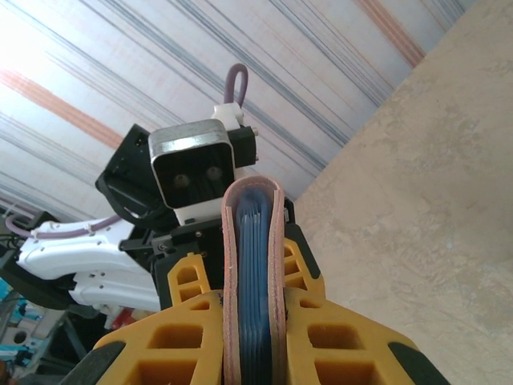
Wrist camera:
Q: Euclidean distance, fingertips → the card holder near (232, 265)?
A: Distance is 0.021 m.
